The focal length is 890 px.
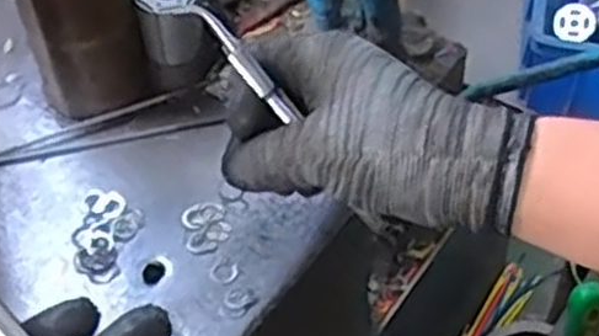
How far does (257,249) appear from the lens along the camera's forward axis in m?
0.493

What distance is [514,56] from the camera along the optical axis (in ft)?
4.174

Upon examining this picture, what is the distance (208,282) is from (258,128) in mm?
94

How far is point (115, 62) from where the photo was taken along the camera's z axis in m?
0.535

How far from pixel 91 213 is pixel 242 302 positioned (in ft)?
0.345

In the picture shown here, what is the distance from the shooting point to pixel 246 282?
47.8cm

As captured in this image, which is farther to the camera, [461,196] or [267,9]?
[267,9]

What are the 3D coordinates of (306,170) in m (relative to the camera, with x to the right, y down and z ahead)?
(0.004, 0.001, 0.404)

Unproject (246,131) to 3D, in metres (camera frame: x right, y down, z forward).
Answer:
(-0.026, -0.019, 0.446)

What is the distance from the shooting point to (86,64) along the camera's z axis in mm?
527

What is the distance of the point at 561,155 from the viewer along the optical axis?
0.385 meters

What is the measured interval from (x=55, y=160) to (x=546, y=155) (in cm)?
29.6

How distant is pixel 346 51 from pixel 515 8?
920 millimetres

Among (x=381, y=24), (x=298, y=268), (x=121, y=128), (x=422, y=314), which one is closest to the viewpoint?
(x=298, y=268)

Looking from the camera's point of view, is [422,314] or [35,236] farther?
[422,314]

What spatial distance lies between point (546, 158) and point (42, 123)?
32.1 cm

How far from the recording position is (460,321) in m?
0.867

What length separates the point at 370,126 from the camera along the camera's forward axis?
39.7 centimetres

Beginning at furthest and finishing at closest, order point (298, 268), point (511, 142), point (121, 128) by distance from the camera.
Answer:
point (121, 128), point (298, 268), point (511, 142)

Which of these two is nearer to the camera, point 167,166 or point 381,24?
point 167,166

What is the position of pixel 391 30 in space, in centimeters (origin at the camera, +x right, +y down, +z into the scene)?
(6.8, -10.1, 64.5)

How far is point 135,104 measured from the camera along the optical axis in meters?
0.563

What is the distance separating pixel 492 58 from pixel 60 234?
91.4 centimetres
